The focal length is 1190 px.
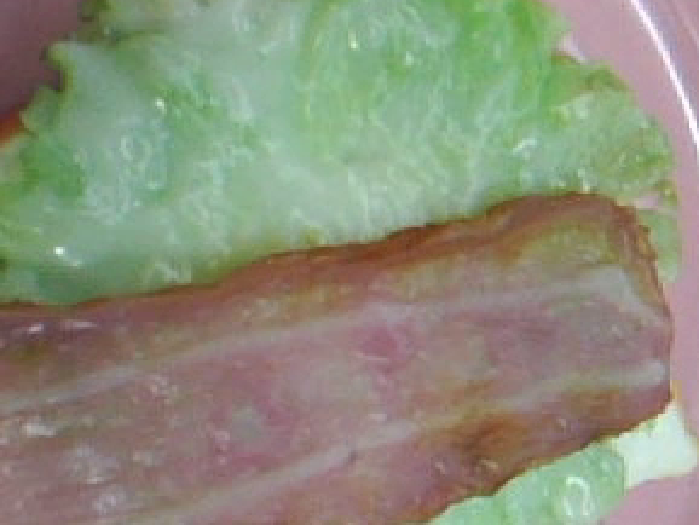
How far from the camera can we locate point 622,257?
19.9 cm

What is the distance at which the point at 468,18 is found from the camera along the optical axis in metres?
0.187

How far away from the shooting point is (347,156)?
7.12 inches

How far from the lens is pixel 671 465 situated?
21.7 cm

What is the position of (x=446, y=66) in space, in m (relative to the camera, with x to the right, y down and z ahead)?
(0.015, -0.031, 0.186)

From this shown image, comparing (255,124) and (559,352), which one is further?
(559,352)

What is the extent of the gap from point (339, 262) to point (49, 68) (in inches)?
2.15

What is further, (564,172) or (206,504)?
(564,172)

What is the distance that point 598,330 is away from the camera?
0.645 ft

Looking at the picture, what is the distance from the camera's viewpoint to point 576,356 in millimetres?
195

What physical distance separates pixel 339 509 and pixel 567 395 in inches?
1.65

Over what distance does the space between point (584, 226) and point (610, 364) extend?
0.023 m

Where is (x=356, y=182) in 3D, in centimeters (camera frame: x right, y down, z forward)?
(0.1, -1.2, 18.2)

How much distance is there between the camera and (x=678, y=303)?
0.229 m

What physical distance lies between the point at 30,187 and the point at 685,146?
12.3 centimetres

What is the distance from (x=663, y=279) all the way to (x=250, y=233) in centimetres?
7.6

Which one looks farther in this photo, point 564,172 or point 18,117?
point 564,172

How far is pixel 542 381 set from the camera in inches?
7.62

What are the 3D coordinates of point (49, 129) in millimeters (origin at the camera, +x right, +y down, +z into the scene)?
(-41, -18, 162)

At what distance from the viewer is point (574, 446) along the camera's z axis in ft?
0.648

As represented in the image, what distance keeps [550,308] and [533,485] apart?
0.031m
